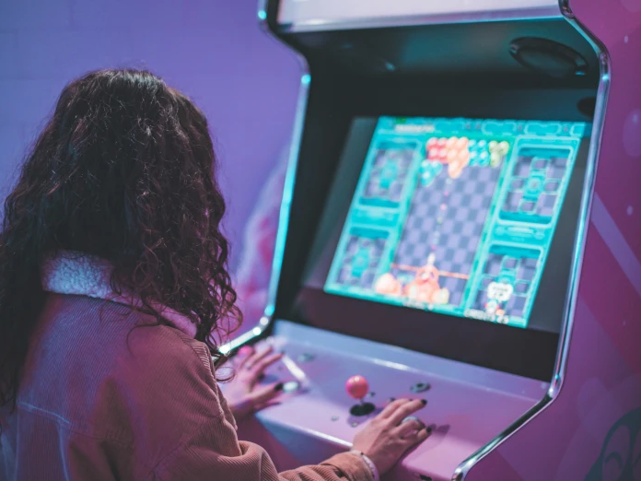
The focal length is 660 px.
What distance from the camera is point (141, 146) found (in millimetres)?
949

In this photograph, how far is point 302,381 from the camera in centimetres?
148

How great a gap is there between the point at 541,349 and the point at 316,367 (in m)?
0.51

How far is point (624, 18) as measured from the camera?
1.22 m

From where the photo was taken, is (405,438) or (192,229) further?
(405,438)

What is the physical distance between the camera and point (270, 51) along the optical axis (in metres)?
2.20

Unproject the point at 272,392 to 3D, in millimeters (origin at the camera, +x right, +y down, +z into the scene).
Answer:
(-104, 326, 1418)

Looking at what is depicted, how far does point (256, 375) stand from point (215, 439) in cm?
58

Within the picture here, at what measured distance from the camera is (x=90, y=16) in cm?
204

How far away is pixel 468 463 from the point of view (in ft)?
3.49

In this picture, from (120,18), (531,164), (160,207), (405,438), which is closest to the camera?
(160,207)

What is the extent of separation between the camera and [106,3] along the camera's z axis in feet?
6.75

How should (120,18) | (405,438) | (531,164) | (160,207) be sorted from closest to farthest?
(160,207)
(405,438)
(531,164)
(120,18)

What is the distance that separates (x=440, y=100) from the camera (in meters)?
1.61

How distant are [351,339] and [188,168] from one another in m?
0.72

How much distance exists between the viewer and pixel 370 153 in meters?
1.68

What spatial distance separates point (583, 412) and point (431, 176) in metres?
0.63

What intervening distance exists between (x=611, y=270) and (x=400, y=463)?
1.76 feet

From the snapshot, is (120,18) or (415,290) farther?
(120,18)

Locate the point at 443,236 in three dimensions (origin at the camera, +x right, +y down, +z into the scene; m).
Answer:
(0.28, -0.01, 1.53)

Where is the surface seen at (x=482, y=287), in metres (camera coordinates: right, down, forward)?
(0.35, 0.10, 1.44)

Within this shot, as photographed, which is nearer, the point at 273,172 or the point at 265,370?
the point at 265,370

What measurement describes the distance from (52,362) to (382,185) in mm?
946
